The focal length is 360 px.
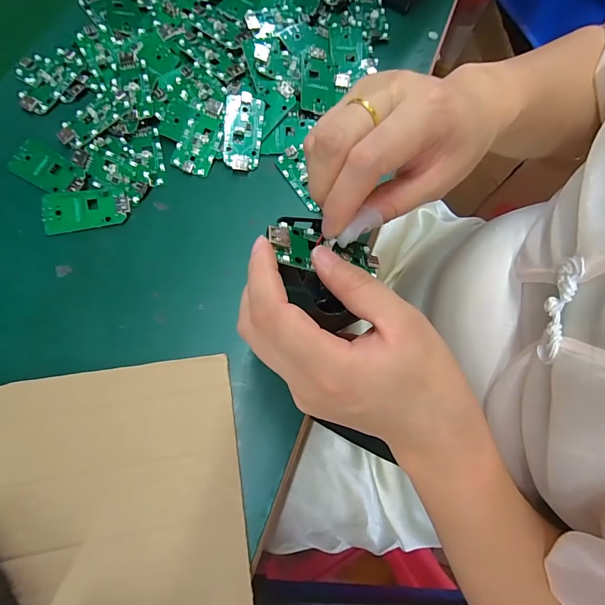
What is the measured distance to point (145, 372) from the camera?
24.3 cm

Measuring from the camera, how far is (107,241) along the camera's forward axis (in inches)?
10.95

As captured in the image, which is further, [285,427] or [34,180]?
[34,180]

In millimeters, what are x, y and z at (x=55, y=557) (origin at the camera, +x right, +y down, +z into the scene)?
(-143, 148, 210)

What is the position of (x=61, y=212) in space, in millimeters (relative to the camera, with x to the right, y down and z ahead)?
(-184, -69, 277)

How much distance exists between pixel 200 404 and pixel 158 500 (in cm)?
6.1

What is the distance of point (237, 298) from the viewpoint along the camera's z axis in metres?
0.27

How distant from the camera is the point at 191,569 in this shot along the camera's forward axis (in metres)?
0.22

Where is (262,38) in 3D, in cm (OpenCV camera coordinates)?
(-3.5, -23.1, 31.7)

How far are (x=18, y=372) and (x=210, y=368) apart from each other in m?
0.12

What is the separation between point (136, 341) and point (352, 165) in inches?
7.42

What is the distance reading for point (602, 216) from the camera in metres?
0.20

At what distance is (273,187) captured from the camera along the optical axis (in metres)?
0.31

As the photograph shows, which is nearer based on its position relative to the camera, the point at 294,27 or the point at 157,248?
the point at 157,248

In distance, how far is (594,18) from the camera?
531 mm

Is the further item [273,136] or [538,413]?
[273,136]

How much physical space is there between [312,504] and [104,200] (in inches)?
13.26

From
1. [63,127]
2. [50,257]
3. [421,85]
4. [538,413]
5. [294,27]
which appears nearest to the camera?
[421,85]

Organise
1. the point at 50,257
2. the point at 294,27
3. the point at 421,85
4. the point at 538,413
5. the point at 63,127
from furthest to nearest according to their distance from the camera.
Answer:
the point at 294,27
the point at 63,127
the point at 50,257
the point at 538,413
the point at 421,85

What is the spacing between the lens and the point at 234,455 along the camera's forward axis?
0.24 metres

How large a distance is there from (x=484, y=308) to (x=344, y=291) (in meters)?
0.17

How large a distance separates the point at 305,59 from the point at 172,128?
0.433 ft

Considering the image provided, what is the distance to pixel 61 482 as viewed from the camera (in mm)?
224
